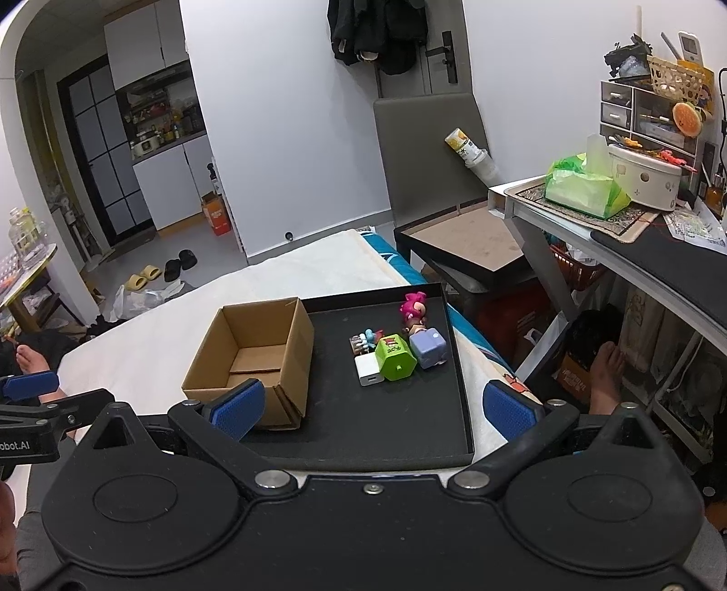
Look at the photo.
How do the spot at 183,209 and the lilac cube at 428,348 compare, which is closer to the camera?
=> lilac cube at 428,348
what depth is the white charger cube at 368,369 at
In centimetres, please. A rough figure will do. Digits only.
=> 50
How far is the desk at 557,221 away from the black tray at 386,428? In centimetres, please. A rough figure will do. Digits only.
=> 35
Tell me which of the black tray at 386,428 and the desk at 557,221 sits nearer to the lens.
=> desk
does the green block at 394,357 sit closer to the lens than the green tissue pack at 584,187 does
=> no
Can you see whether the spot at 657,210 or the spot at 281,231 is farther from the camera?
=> spot at 281,231
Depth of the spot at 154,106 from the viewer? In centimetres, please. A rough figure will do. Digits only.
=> 224
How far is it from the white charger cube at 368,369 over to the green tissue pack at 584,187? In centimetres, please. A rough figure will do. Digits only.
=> 40
